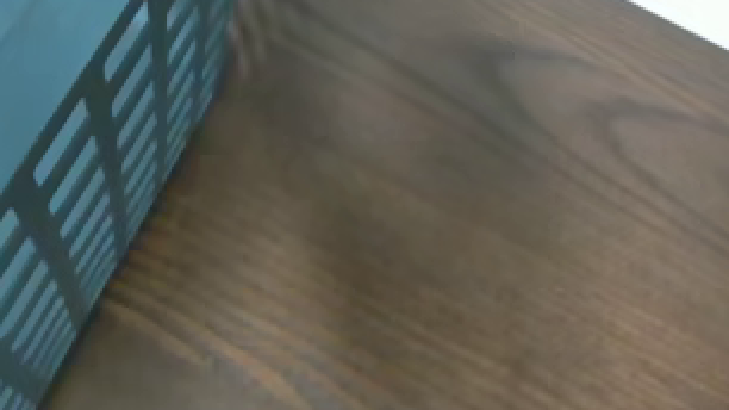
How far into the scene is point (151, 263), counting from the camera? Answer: 423 mm
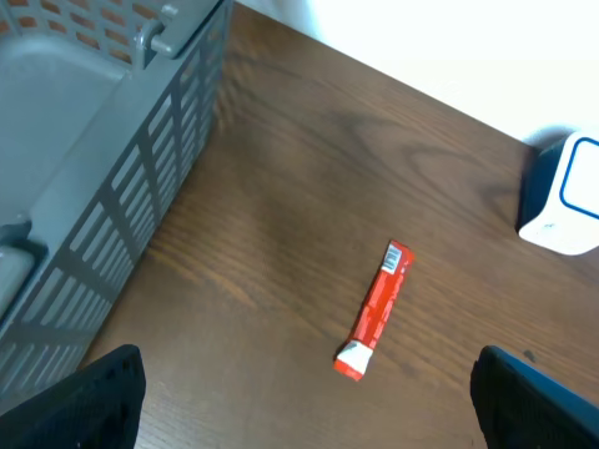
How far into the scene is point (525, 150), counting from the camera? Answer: 547 mm
